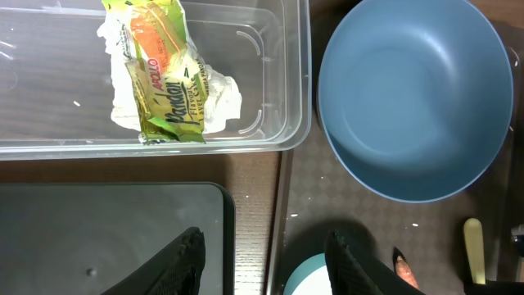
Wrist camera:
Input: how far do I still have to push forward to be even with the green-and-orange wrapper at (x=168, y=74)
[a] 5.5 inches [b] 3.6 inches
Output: [a]
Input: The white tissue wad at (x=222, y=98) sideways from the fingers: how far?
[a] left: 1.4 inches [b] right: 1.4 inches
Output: [a]
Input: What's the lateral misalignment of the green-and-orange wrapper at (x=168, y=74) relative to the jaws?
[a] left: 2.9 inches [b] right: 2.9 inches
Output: [a]
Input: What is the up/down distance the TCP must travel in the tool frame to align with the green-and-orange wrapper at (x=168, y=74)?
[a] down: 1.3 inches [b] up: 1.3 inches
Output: [b]
